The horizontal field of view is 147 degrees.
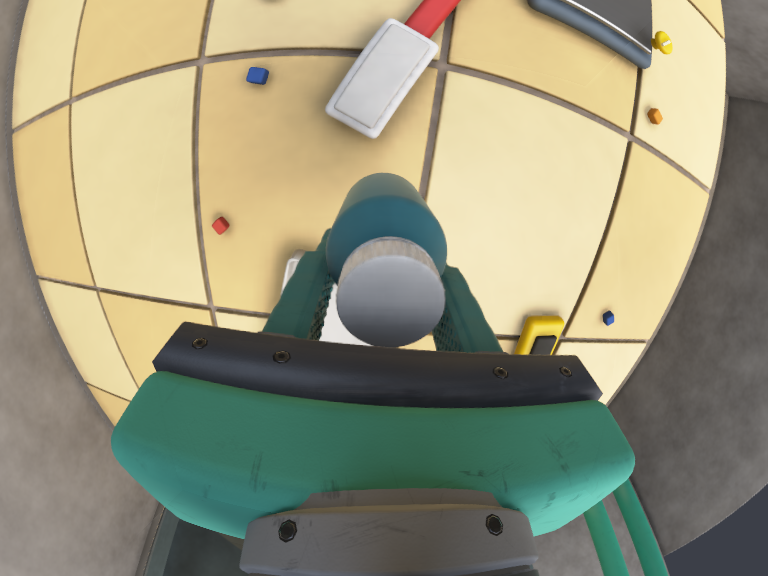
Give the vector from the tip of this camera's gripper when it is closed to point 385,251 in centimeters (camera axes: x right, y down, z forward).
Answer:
(0.3, 1.6, -11.2)

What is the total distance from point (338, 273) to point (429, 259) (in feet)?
0.142

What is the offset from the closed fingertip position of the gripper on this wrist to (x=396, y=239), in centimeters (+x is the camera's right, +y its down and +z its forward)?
(0.7, 1.0, -10.0)

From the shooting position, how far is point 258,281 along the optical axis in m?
0.336

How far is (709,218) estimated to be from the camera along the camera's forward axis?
1.012 metres

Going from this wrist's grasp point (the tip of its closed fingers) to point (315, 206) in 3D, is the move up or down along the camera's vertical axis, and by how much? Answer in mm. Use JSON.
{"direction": "up", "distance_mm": 57}

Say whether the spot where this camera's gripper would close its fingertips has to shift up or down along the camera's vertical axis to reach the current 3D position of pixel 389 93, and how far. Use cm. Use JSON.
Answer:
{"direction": "up", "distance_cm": 13.6}

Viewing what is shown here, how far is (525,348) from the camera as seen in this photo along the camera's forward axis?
369 mm

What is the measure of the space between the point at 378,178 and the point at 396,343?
0.107 metres

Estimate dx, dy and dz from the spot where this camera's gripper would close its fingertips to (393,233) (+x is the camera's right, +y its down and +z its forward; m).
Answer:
(0.007, 0.006, -0.092)

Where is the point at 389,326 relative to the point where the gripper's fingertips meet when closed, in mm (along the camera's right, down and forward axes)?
(5, 41, -101)

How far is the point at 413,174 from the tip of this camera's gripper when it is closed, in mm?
118

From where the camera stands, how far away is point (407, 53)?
0.641 ft

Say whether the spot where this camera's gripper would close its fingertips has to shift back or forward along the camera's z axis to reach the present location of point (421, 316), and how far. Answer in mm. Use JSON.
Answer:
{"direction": "back", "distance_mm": 103}

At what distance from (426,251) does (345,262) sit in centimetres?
3.3

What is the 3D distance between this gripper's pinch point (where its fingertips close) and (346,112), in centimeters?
12.5

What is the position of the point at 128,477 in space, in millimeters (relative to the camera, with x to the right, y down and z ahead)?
(-816, 605, 562)

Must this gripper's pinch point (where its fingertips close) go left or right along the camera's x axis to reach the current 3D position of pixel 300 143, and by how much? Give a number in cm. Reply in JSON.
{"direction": "left", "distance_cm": 7.9}

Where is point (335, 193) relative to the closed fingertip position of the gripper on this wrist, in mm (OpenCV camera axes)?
(-46, -68, 82)

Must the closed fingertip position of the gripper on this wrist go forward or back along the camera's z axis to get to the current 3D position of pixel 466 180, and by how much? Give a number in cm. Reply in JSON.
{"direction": "forward", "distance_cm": 7.7}
